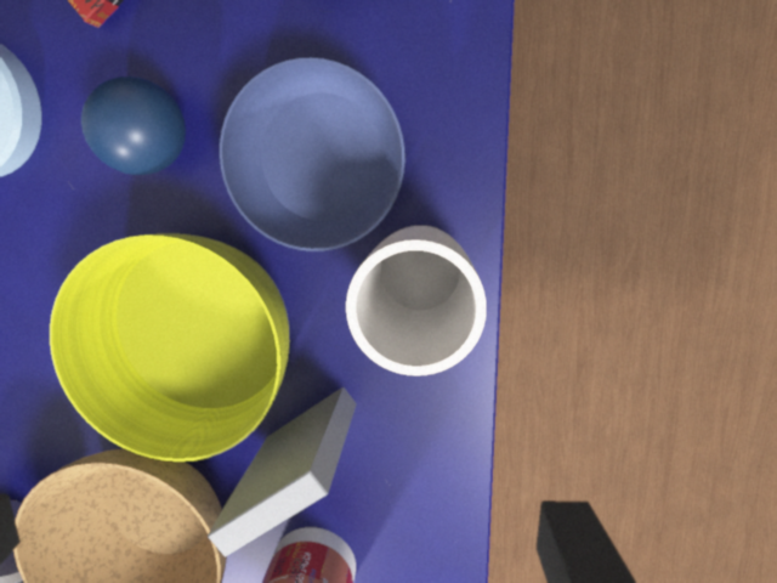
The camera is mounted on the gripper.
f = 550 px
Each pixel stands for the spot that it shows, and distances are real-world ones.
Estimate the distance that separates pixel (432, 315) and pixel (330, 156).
~12 centimeters.
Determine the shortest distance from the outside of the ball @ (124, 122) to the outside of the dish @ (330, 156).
~3 centimeters.
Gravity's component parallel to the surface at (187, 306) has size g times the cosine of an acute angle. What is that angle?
~90 degrees.
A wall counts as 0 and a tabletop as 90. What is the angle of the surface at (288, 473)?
~0 degrees.
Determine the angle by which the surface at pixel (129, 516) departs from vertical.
~90 degrees.
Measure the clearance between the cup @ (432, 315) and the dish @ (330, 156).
~1 centimeter.
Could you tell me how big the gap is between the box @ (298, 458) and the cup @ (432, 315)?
~6 centimeters.
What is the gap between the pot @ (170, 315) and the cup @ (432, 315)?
~5 centimeters.
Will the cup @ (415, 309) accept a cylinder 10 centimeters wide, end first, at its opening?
No.
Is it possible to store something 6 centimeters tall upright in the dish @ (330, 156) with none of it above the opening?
No.
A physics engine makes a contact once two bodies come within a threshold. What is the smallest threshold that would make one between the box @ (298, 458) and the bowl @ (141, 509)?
~3 centimeters.
